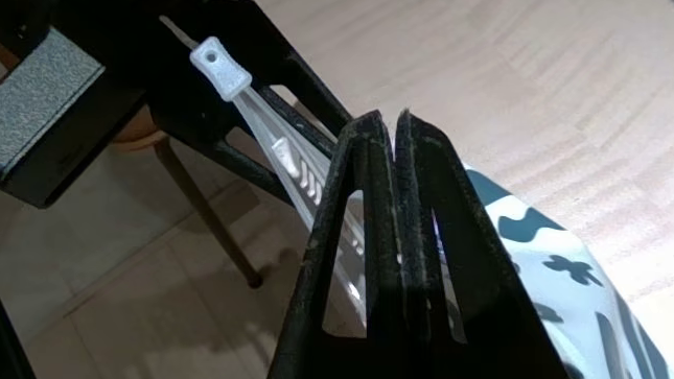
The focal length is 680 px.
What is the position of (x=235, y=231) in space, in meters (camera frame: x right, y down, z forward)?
(-0.181, 0.072, 1.199)

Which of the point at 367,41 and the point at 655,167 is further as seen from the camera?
the point at 367,41

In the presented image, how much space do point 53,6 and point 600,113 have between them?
23.2cm

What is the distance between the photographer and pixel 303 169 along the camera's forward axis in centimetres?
18.1

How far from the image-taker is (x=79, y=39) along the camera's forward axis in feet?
0.58

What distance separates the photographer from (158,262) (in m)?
1.20

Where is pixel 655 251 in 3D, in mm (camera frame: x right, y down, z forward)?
(130, 25, 277)

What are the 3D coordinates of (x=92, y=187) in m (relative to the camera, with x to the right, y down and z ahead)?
(-0.473, -0.006, 1.296)

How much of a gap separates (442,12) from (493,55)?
0.04 meters

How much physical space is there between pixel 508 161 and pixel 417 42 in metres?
0.08

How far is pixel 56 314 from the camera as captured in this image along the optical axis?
3.938ft

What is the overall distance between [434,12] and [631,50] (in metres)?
0.10

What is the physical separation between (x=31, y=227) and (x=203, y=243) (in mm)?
354

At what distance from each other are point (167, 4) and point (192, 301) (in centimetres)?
102.8

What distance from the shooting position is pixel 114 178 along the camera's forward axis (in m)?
1.29

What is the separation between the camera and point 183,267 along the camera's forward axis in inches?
46.86

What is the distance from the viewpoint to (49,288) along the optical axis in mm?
1224

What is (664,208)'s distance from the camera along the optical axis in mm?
283

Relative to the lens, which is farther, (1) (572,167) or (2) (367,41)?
(2) (367,41)

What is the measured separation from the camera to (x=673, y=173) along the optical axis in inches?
11.29
